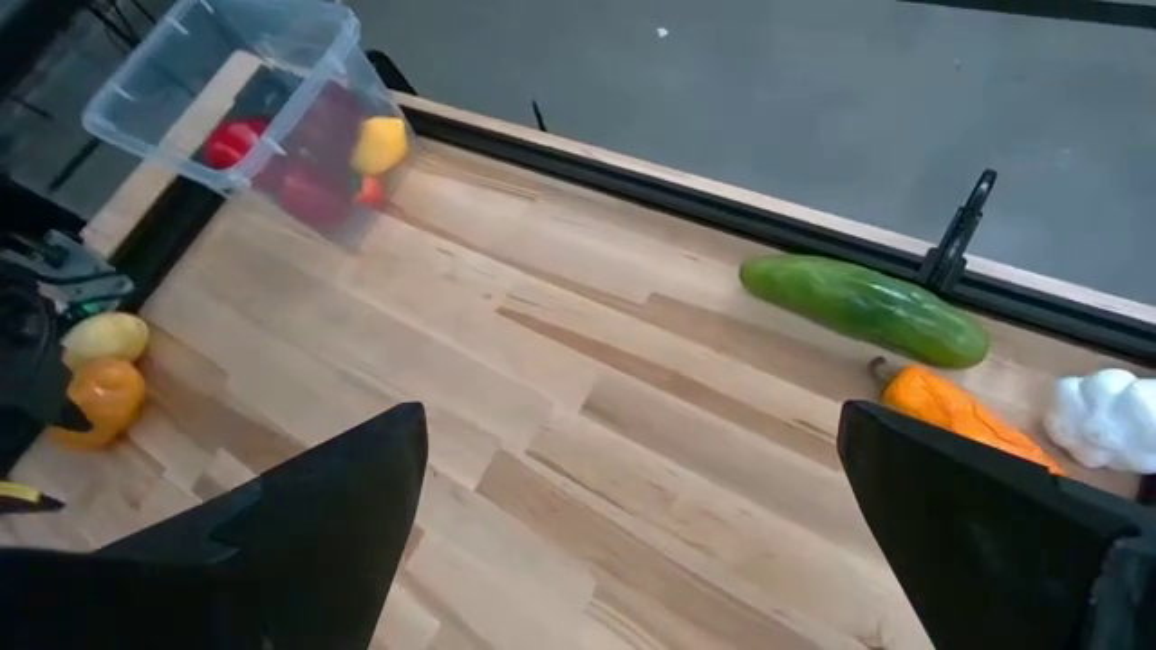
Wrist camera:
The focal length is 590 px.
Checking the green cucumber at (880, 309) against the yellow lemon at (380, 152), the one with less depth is the green cucumber.
